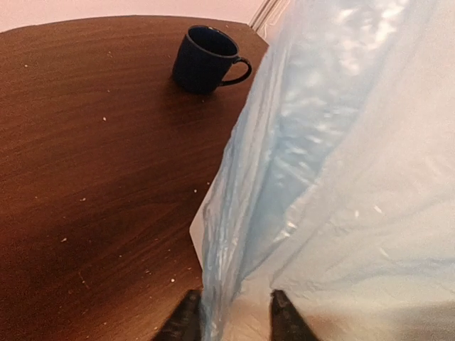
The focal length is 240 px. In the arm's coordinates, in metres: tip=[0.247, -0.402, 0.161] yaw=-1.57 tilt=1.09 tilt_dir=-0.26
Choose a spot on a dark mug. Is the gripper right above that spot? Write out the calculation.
Dark mug: pixel (207, 53)
Where the gripper would land: (166, 309)
Error right in the picture ≈ -0.018 m, ignoring height (the point only appears right of the landing spot because of the viewpoint)
Error up in the picture ≈ 0.301 m
Picture right, in the arm's axes = (cos(yaw), sin(yaw)) = (cos(-1.57), sin(-1.57)) = (0.001, -1.000)
Picture up, in the arm's axes = (-sin(yaw), cos(yaw)) = (1.000, 0.001)
Move = error right × picture right + error up × picture up = -0.018 × (0.001, -1.000) + 0.301 × (1.000, 0.001) = (0.301, 0.018) m
Goal = tip + move = (0.247, -0.402) + (0.301, 0.018) = (0.548, -0.384) m
Distance to move = √(0.301² + 0.018²) = 0.302 m
Lined up (within 0.02 m)? 0.302 ≥ 0.02, so no
